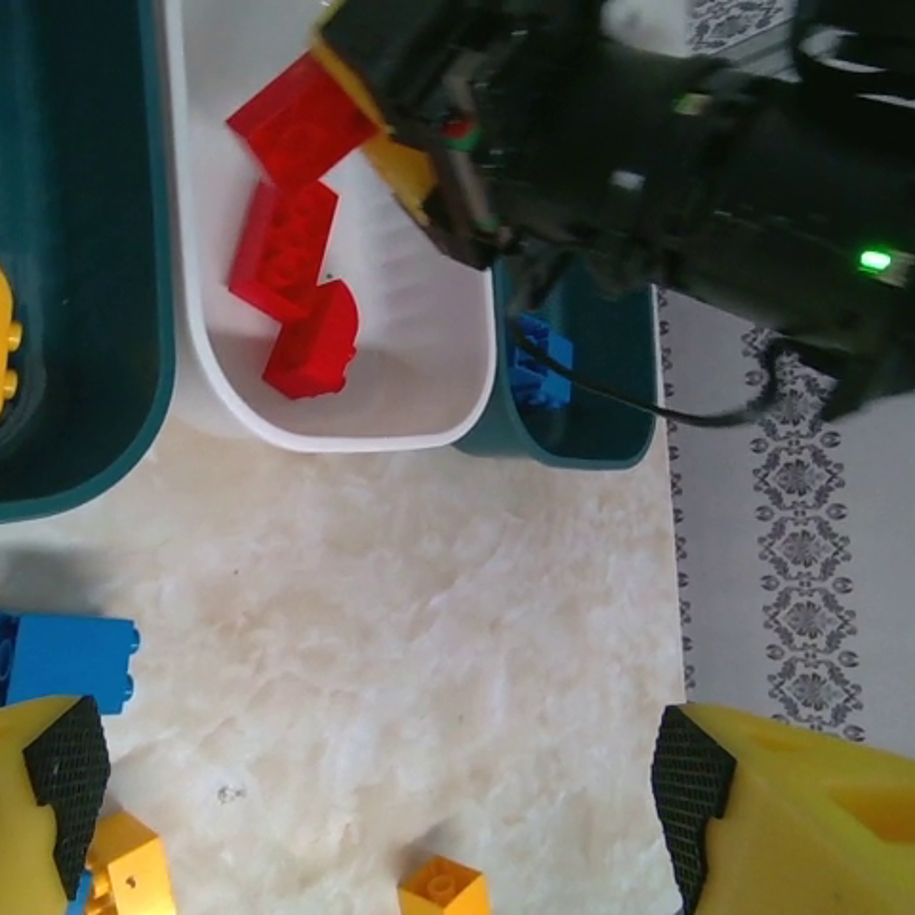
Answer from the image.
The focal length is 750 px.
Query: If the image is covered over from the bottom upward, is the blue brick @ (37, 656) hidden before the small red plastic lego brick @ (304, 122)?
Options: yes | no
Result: yes
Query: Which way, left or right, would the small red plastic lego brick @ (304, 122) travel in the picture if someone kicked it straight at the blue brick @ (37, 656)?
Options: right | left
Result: left
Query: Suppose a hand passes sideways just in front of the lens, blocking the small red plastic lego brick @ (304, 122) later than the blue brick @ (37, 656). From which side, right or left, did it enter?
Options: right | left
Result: left
